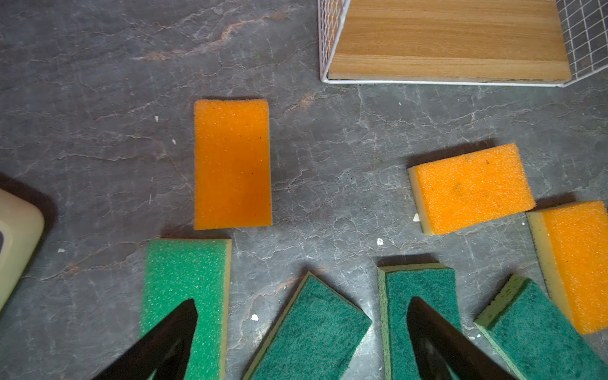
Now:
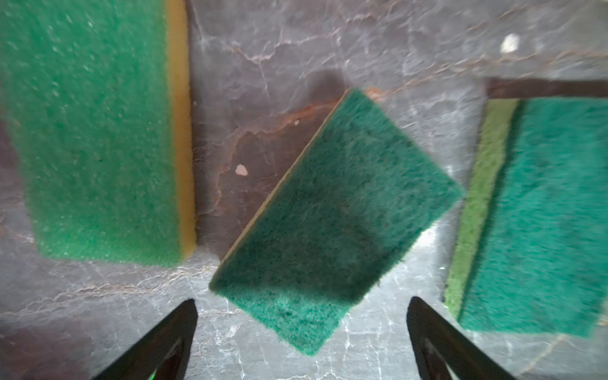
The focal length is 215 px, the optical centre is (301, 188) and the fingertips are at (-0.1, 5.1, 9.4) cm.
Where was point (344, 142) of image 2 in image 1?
[309, 303]
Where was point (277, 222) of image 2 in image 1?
[278, 351]
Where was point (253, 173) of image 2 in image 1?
[261, 318]
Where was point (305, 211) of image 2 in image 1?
[292, 343]
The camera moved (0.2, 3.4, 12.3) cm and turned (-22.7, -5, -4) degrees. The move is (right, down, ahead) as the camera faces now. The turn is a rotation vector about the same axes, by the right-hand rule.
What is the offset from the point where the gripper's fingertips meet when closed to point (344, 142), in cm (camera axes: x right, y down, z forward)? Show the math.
In image 1: (309, 303)
Lens distortion: small, but non-square pixels can throw off triangulation
Depth ≈ 9.2 cm
Right of the camera ≈ 1.8 cm
Down from the camera ≈ -1.8 cm
Offset = (right, down, depth) - fingertips = (1.8, -1.8, 9.2) - (-0.1, 5.1, 9.4) = (1.9, -6.9, -0.2) cm
Between the fingers? no
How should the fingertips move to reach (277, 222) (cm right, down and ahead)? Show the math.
In image 1: (278, 351)
Lens distortion: small, but non-square pixels can throw off triangulation
Depth ≈ 10.0 cm
Right of the camera = (x - centre x) × depth / focal length = (277 - 301) × 10.0 / 215 = -1.1 cm
Down from the camera = (y - centre y) × depth / focal length = (222 - 188) × 10.0 / 215 = 1.6 cm
Offset = (right, down, depth) - fingertips = (-1.1, 1.6, 10.0) - (-0.1, 5.1, 9.4) = (-1.0, -3.5, 0.6) cm
Between the fingers? no
